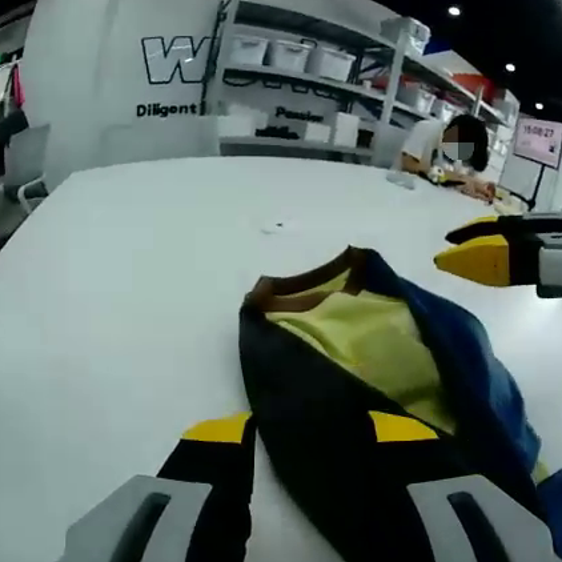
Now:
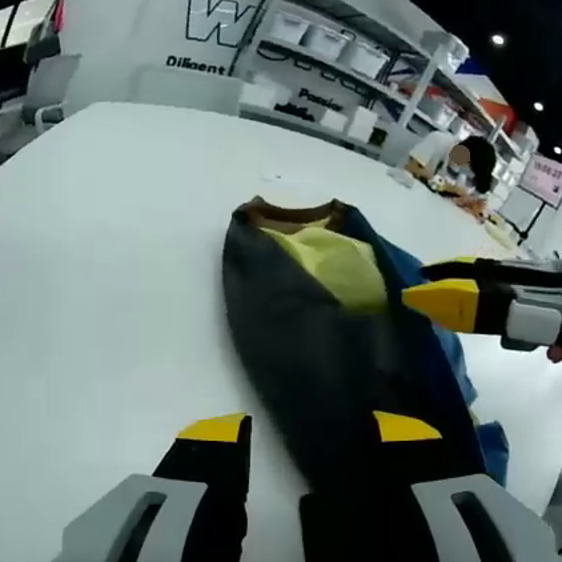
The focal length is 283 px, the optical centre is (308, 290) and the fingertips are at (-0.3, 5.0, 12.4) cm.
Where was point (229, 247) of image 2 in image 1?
[246, 355]
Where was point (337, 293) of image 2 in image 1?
[382, 387]
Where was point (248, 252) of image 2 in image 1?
[266, 359]
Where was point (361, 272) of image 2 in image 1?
[405, 355]
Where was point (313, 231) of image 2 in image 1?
[335, 300]
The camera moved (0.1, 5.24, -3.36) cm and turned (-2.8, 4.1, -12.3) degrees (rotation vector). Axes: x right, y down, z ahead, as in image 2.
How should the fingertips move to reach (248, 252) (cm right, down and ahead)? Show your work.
Same point in image 1: (266, 359)
Lens distortion: small
Corrected for the turn = (266, 359) rotated by (2.8, -4.1, 12.3) degrees = (233, 333)
Parallax in y = 333 - 252 = 81 px
Pixels from centre = 333 - 290 = 43 px
Depth = (focal length * move down - pixels from centre * move ahead) / parallax = (283 * 5.24 - 43 * (-3.36)) / 81 = (1482.92 - (-144.48)) / 81 = 1627.4 / 81 = 20.1 cm
Right of the camera: about -4.4 cm
Down from the camera: about -2.8 cm
From the fingertips = (right, down, depth) - fingertips = (-4.4, -2.8, 20.1) - (-0.3, 5.0, 12.4) = (-4.1, -7.8, 7.7) cm
If I closed now, would that point be between the fingertips? no
